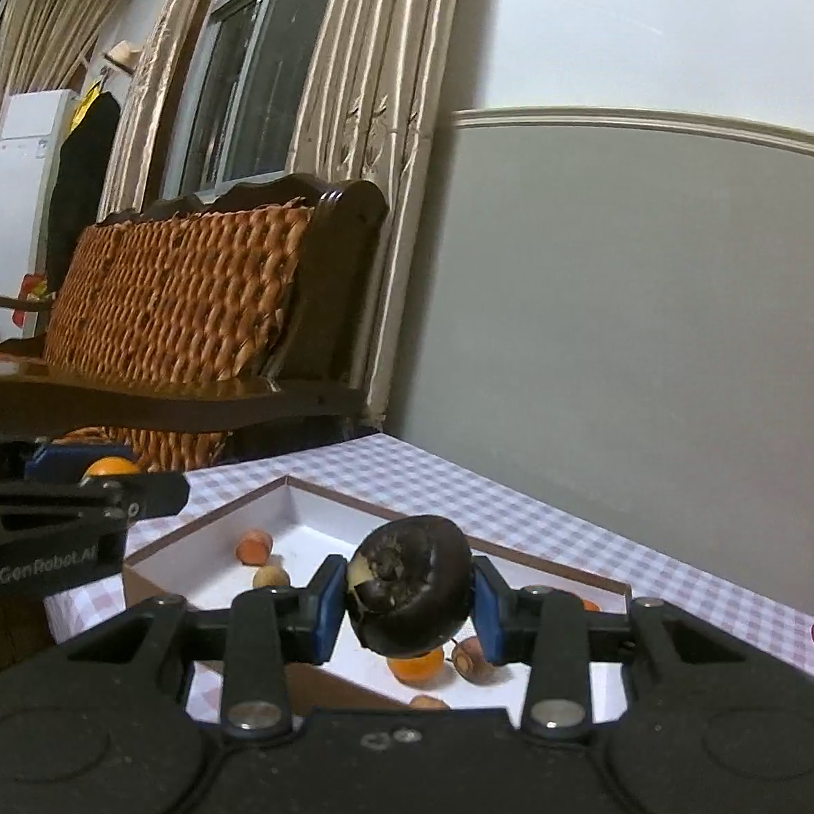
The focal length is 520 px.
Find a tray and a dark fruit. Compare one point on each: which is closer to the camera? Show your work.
Tray: pixel (311, 520), depth ≈ 48.1 cm
Dark fruit: pixel (411, 592), depth ≈ 12.4 cm
Depths: 12.4 < 48.1
Closer: dark fruit
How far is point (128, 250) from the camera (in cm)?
122.5
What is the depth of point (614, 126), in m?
0.57
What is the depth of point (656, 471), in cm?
60.5
